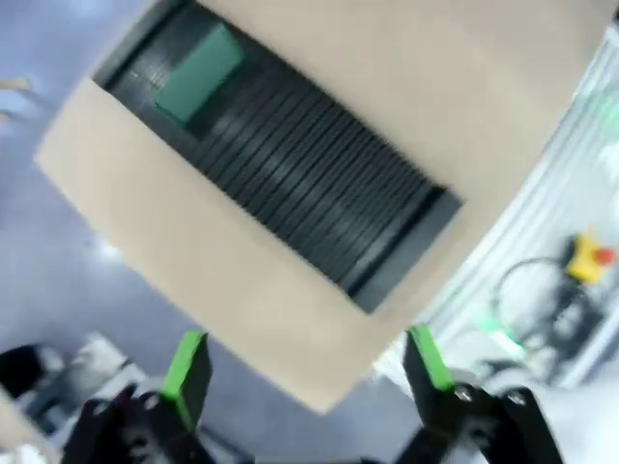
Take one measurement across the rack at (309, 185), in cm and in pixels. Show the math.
True size ≈ 17.1 cm
Edge pixels: (231, 197), (321, 90)
Apparent size = √((321 - 231)² + (197 - 90)²) = 140 px
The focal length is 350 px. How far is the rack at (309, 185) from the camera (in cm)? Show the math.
Depth = focal length · true size / apparent size = 350 · 17.1 / 140 = 42.8 cm
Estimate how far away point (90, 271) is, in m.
1.390
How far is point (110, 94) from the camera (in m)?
0.400
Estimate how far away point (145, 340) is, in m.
1.416
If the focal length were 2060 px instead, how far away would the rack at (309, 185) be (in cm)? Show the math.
Depth = focal length · true size / apparent size = 2060 · 17.1 / 140 = 251.6 cm
